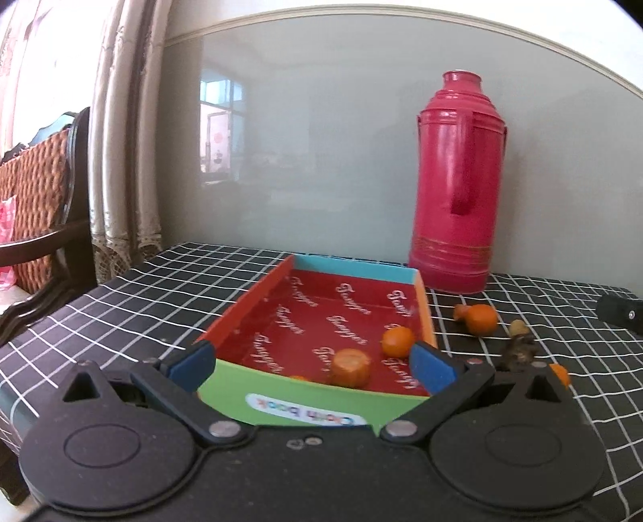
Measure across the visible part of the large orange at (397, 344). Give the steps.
Real span: about 3.1 cm
Endpoints: (396, 358), (399, 326)
Span in pixels = sqrt((399 - 396)^2 + (358 - 326)^2) = 32 px
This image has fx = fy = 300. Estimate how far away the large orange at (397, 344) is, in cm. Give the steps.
Distance from the camera = focal length * real span / span in pixels = 300 * 3.1 / 32 = 29.1 cm
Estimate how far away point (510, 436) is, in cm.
4.9
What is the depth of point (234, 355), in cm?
25.4
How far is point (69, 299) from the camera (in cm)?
57.8
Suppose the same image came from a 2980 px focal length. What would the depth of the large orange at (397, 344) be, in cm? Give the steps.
Distance from the camera = focal length * real span / span in pixels = 2980 * 3.1 / 32 = 288.7 cm
